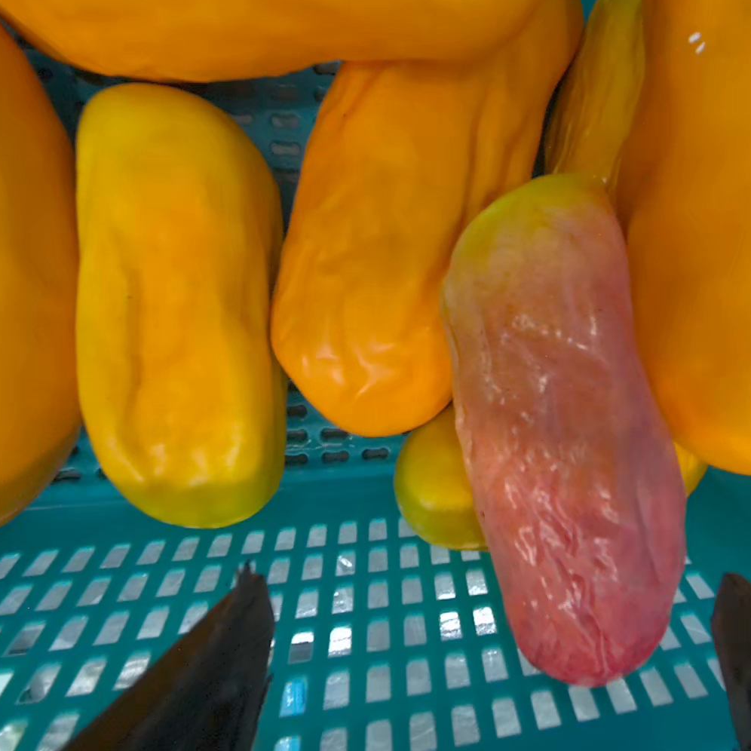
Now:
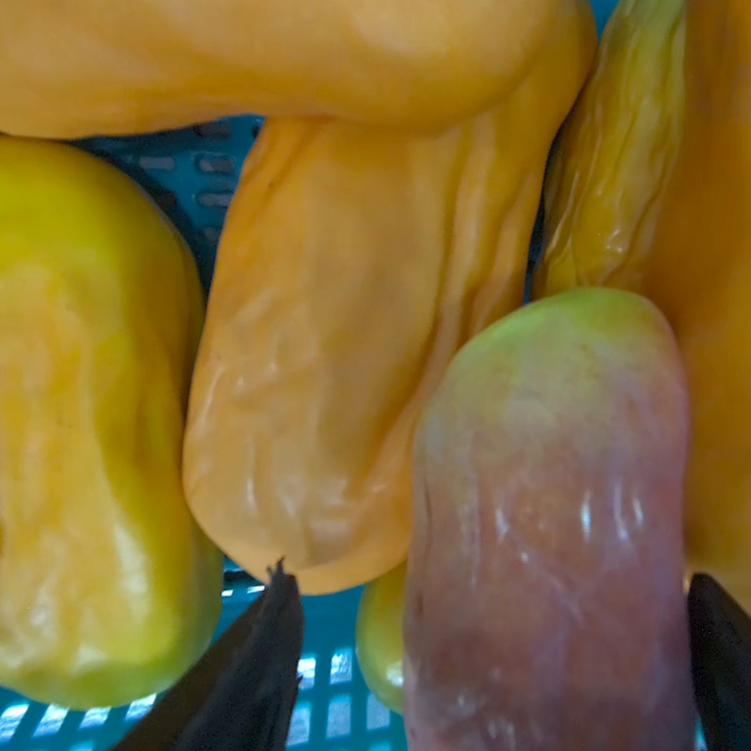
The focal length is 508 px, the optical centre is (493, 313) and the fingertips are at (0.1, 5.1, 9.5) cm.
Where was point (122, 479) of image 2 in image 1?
[231, 330]
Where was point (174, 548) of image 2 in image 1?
[263, 390]
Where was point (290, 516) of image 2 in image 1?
[357, 356]
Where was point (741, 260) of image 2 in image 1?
[672, 154]
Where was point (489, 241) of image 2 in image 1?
[502, 162]
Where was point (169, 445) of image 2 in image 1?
[261, 313]
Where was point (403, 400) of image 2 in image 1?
[440, 273]
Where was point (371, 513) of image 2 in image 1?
[417, 355]
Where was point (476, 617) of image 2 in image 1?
[496, 396]
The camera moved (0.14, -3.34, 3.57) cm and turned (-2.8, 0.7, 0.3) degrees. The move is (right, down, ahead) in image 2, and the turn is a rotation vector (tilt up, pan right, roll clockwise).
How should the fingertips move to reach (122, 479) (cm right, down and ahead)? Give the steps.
Same point in image 1: (231, 330)
Lens distortion: small
Corrected for the turn = (231, 330) rotated by (2.8, -0.7, -0.3) degrees = (223, 307)
Shift in y = 307 − 479 = -172 px
Pixels from centre = 307 − 313 = -6 px
Depth = (focal length × move down − pixels from centre × move ahead) / shift = (508 × (-3.34) − (-6) × 3.57) / (-172) = (-1696.72 − (-21.42)) / (-172) = -1675.3 / (-172) = 9.7 cm
Right of the camera ≈ -7.0 cm
Down from the camera ≈ 3.0 cm
Offset = (right, down, depth) − fingertips = (-7.0, 3.0, 9.7) − (0.1, 5.1, 9.5) = (-7.1, -2.1, 0.2) cm
Between the fingers? no
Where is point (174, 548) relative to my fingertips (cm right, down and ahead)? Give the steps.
Same point in image 1: (263, 390)
Lens distortion: small
Corrected for the turn = (263, 390) rotated by (2.8, -0.7, -0.3) degrees = (257, 366)
Shift in y = 366 − 548 = -182 px
Pixels from centre = 366 − 313 = 53 px
Depth = (focal length × move down − pixels from centre × move ahead) / shift = (508 × (-3.34) − 53 × 3.57) / (-182) = (-1696.72 − 189.21) / (-182) = -1885.93 / (-182) = 10.4 cm
Right of the camera ≈ -6.5 cm
Down from the camera ≈ 4.5 cm
Offset = (right, down, depth) − fingertips = (-6.5, 4.5, 10.4) − (0.1, 5.1, 9.5) = (-6.6, -0.6, 0.9) cm
Between the fingers? no
